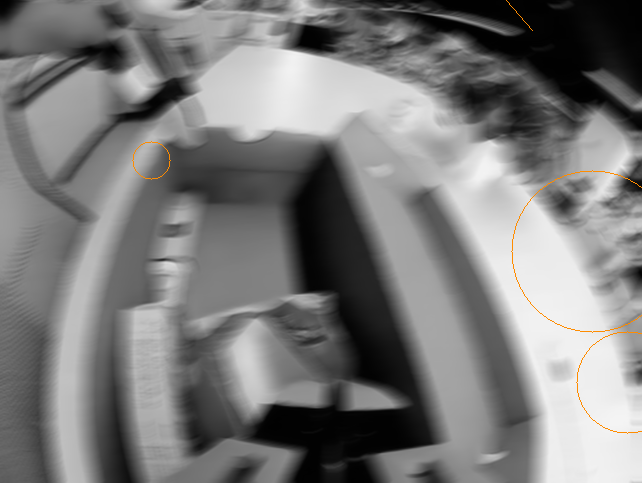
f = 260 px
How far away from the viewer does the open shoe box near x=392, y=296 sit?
0.135 m
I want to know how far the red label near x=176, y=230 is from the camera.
0.191 m
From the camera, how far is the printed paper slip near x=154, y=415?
0.082 m
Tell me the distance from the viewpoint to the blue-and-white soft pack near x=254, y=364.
0.111 m
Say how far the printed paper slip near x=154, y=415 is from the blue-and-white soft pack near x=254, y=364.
0.058 m
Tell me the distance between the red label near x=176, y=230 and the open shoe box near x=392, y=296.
0.171 m
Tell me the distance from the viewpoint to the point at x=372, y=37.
4.516 m
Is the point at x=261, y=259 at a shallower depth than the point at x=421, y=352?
no
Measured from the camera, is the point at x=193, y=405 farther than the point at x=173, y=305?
no
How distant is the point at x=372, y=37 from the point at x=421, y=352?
6.510 m
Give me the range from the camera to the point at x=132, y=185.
0.251 m
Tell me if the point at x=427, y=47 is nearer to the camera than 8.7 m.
yes
